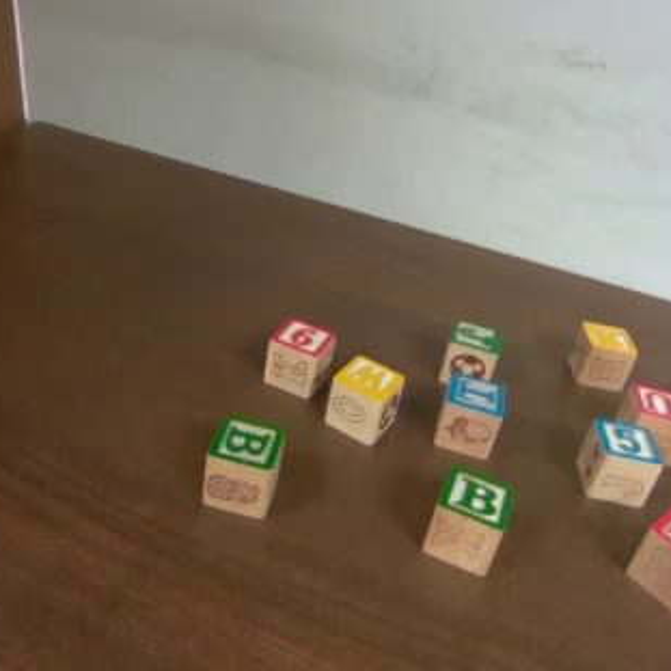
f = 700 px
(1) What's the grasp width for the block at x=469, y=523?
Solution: I'd say 2.9 cm.
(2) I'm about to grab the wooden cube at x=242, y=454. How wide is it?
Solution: Approximately 3.1 cm.
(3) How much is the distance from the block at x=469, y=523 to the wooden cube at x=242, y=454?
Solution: Just about 10.2 cm.
